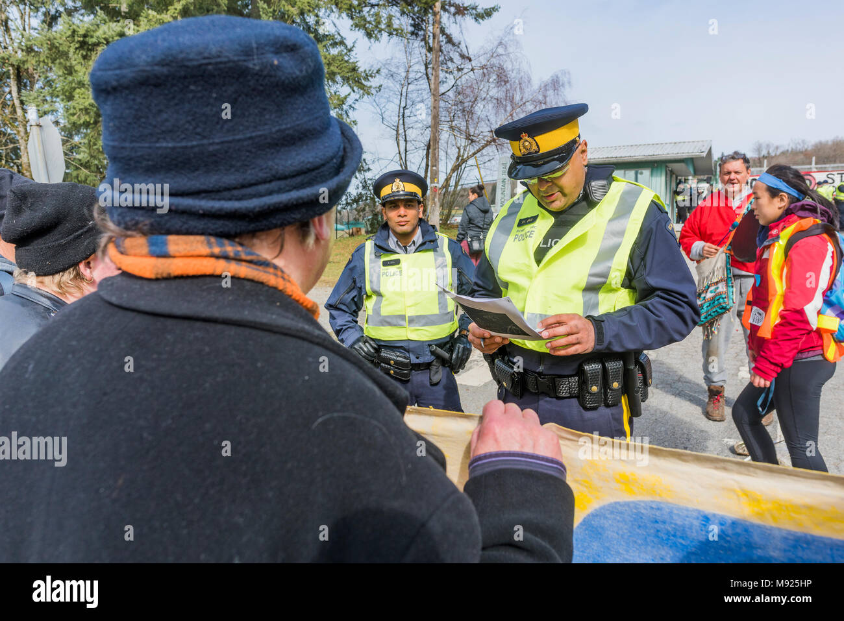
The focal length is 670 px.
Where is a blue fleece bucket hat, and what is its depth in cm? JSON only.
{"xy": [219, 129], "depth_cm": 75.8}
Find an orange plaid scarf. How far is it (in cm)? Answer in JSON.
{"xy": [201, 263], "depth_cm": 76.7}
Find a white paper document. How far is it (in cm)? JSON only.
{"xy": [496, 316], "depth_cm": 152.4}
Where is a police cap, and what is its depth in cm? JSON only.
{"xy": [543, 140], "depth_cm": 170.9}
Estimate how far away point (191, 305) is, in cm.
75.4
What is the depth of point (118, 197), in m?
0.78
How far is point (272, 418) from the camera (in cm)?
72.5
